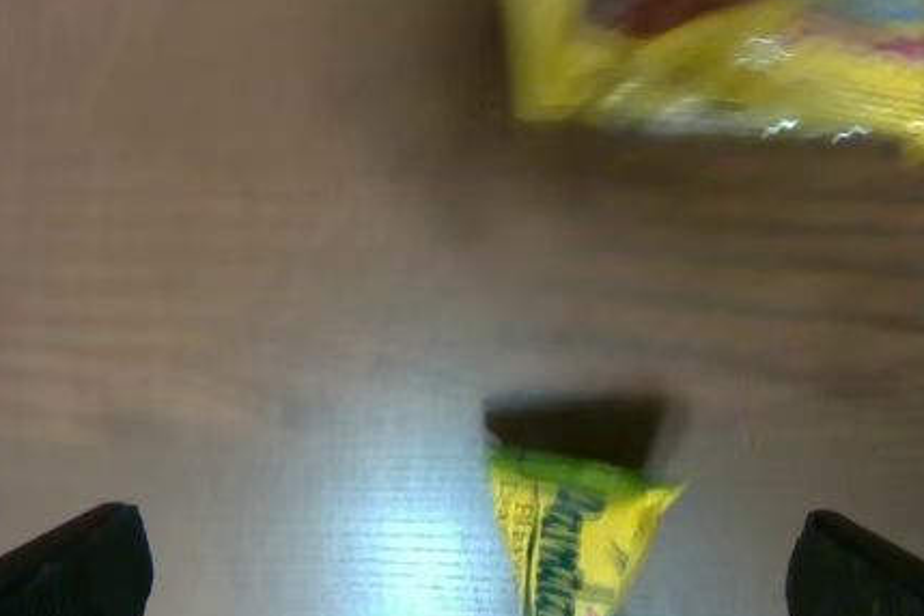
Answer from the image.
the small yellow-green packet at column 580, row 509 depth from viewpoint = 0.18 meters
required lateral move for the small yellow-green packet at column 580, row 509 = right
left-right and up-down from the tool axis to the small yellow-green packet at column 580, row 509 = right: 0.03 meters, then down: 0.06 meters
